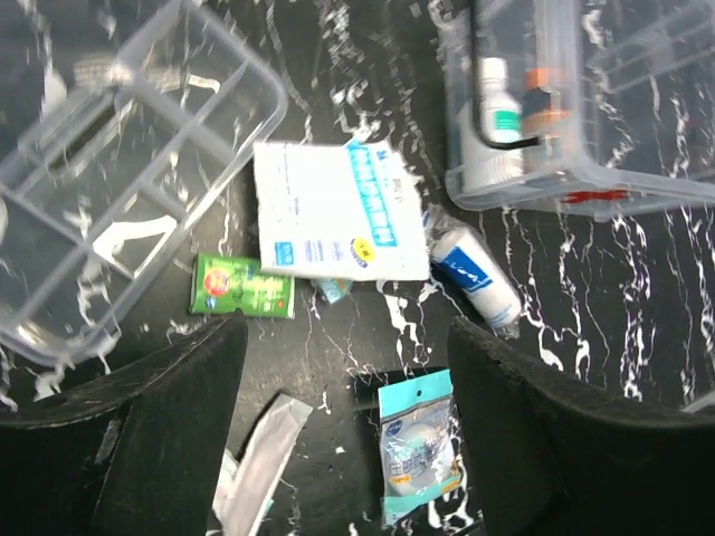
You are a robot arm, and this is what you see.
For a loop over y counting up from 0 in top-left-origin pixel coordinates, which is reached first, the packet at (420, 469) or the white-and-blue printed pack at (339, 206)?
the white-and-blue printed pack
Which is safer from a crop that removes the bottom part of the photo, the packet at (420, 469) or the white-and-blue printed pack?
the white-and-blue printed pack
